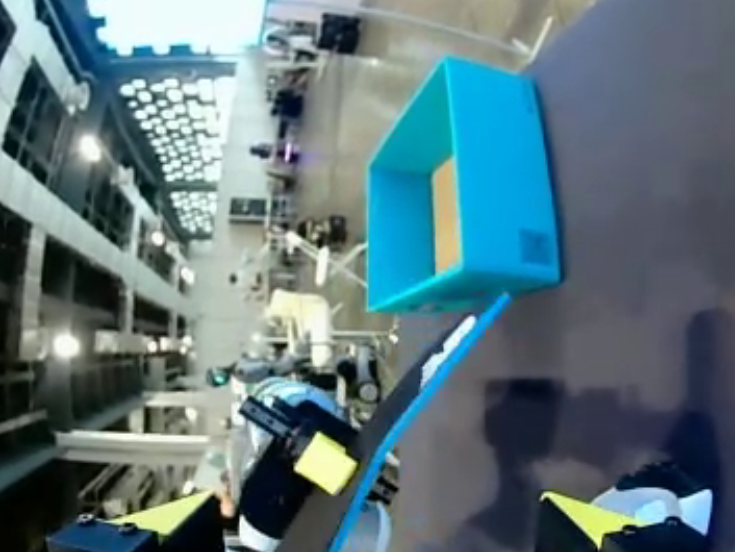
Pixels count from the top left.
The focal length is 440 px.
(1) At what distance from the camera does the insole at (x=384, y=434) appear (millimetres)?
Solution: 212 millimetres from the camera.
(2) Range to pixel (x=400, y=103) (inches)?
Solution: It's about 139.5 inches away.
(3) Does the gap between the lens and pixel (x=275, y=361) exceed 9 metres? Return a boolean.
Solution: false
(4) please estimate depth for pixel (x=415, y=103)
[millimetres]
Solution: Depth: 635 millimetres.
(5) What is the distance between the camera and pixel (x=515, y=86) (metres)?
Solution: Close to 0.547 metres.
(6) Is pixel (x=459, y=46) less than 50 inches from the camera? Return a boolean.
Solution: false
